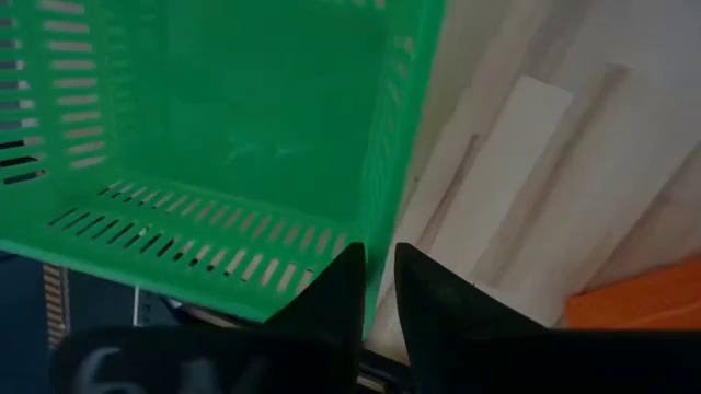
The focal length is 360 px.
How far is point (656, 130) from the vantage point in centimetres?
25.0

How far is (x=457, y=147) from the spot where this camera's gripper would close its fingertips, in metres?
0.196

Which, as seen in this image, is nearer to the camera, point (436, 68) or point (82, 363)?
point (82, 363)

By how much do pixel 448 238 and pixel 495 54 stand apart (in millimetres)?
151

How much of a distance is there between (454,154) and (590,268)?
0.512 ft

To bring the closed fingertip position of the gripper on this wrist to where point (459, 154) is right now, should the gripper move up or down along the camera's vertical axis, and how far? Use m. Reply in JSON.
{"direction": "up", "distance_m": 0.056}

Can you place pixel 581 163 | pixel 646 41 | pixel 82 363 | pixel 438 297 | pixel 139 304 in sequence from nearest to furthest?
pixel 82 363, pixel 438 297, pixel 646 41, pixel 581 163, pixel 139 304

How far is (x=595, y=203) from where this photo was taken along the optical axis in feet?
0.914

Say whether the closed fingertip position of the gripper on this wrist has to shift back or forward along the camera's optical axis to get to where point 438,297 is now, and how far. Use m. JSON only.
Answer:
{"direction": "back", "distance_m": 0.039}

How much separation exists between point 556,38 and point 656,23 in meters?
0.058

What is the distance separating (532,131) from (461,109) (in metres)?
0.056

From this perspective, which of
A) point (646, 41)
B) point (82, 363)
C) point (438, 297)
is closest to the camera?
point (82, 363)

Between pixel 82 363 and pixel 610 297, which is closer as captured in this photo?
pixel 82 363

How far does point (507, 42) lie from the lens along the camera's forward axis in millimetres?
246

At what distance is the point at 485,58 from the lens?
0.828 ft

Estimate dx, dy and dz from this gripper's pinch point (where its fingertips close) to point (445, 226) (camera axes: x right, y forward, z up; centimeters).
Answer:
(7.0, 19.9, -0.2)

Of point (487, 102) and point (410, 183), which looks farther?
point (410, 183)

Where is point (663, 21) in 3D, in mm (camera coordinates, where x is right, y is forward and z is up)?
(199, 226, 116)

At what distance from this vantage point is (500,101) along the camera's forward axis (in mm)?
262

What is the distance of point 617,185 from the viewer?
27.0cm

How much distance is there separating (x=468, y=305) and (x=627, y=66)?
26.3cm

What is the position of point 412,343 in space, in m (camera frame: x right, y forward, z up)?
(0.015, 0.089, -0.036)

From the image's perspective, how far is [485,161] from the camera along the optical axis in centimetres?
28.1

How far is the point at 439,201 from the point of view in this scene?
301 millimetres

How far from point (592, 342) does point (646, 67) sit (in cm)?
28.6

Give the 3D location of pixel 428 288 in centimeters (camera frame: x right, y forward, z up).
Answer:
(1.6, 7.6, -1.8)

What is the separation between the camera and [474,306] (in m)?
0.066
